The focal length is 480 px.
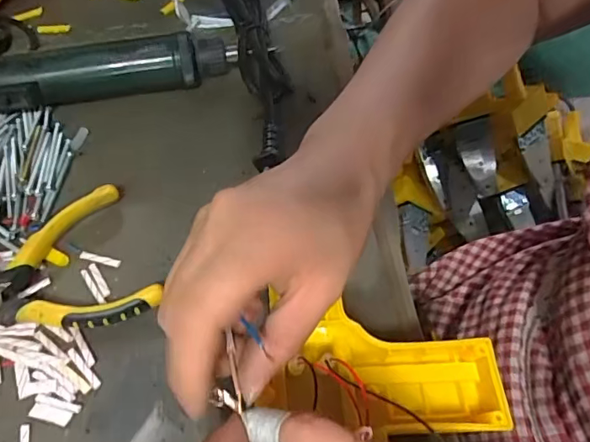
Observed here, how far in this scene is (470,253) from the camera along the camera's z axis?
0.432m

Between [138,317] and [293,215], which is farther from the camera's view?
[138,317]

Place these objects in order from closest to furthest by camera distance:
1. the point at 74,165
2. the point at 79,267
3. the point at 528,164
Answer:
the point at 79,267 < the point at 74,165 < the point at 528,164

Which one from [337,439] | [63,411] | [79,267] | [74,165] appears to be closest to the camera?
[337,439]

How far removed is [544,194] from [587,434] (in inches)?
38.54

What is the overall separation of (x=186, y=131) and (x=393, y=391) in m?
0.239

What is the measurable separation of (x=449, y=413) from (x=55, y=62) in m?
0.354

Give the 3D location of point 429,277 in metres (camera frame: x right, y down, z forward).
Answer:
(0.112, 0.049, 0.430)

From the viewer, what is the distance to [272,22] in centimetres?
43.8

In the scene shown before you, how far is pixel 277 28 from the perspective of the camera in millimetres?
428

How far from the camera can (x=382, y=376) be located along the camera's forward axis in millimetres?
256

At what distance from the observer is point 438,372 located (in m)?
0.260

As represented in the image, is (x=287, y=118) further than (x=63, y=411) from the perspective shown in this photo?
Yes

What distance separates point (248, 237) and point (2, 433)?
190 millimetres

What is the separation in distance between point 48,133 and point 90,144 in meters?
0.034

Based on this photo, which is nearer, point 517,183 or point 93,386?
point 93,386

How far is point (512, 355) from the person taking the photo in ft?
1.045

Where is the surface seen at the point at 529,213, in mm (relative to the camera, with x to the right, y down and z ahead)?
(500, -14, 1122)

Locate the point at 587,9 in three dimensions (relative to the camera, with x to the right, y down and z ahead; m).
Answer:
(0.162, -0.119, 0.297)

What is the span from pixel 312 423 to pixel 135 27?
0.410 m

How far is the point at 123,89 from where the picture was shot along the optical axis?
0.377 meters

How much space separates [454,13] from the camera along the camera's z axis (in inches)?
11.02

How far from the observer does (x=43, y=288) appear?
0.946 ft
